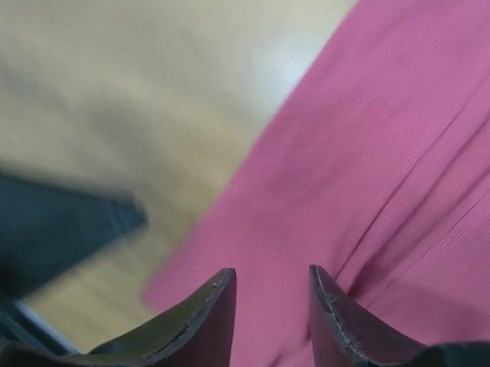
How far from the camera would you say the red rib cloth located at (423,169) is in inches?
Maybe 7.7 inches.

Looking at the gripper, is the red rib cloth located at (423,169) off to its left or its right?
From what I can see, right.

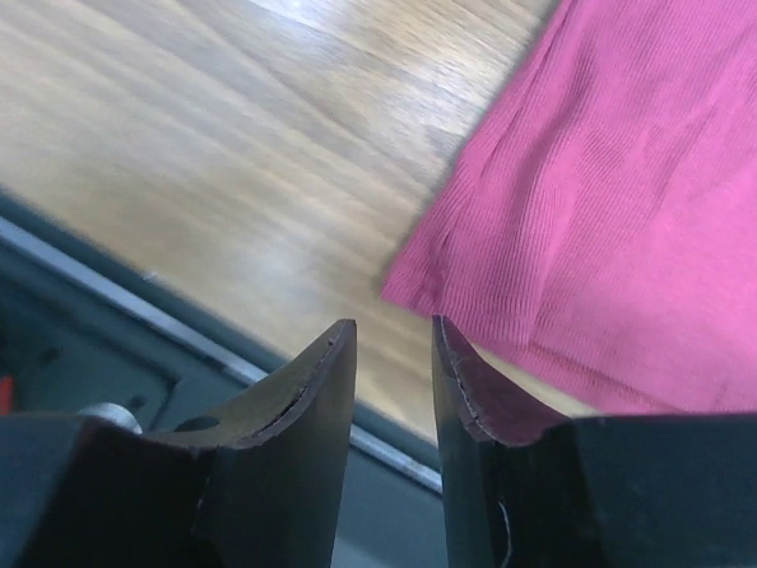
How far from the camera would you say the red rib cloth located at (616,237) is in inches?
Maybe 8.0 inches.

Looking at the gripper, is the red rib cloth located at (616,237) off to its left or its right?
From what I can see, right.

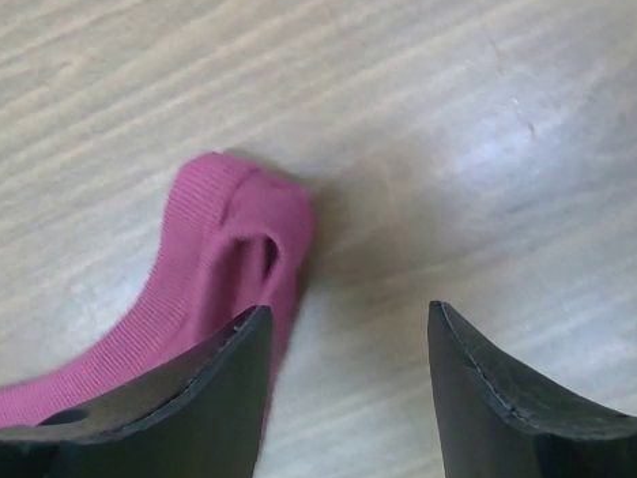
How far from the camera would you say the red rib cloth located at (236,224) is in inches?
Maybe 6.8 inches.

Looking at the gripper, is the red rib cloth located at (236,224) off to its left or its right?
From what I can see, left.

